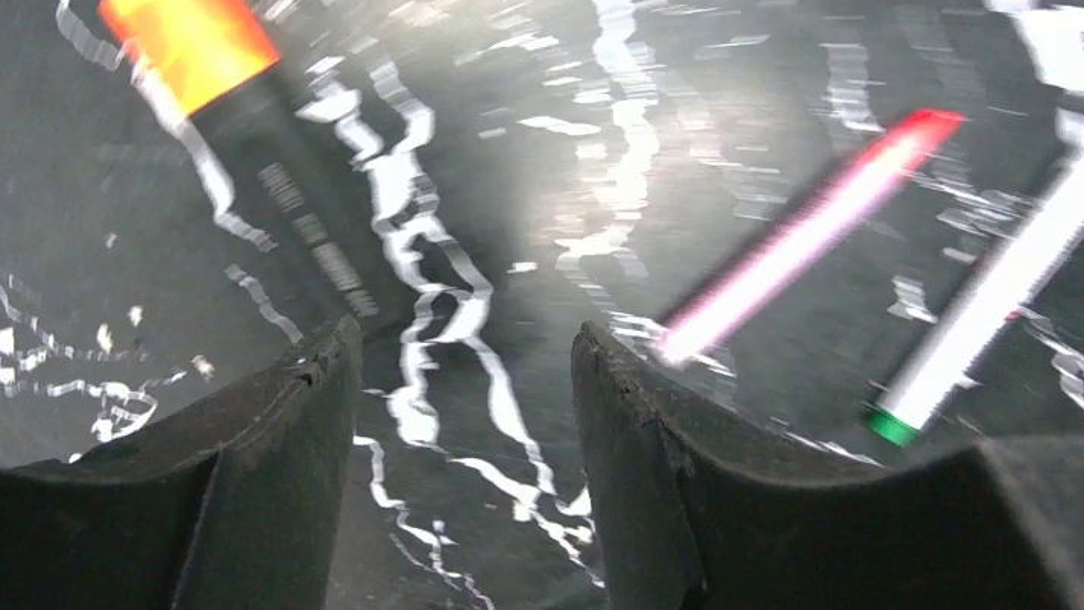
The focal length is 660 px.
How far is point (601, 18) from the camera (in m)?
0.176
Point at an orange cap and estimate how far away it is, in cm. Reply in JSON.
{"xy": [175, 11], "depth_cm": 15.2}
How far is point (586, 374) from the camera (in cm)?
12.8
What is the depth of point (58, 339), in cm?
18.6
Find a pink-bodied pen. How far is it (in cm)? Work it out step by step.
Pixel: (872, 176)
Opposite edges: (791, 215), (824, 252)
Size in pixels = √((824 − 791)² + (252 − 215)²) = 50 px
Physical size ≈ 1.4 cm
Depth = focal length × physical size / size in pixels = 660 × 1.4 / 50 = 18.5 cm
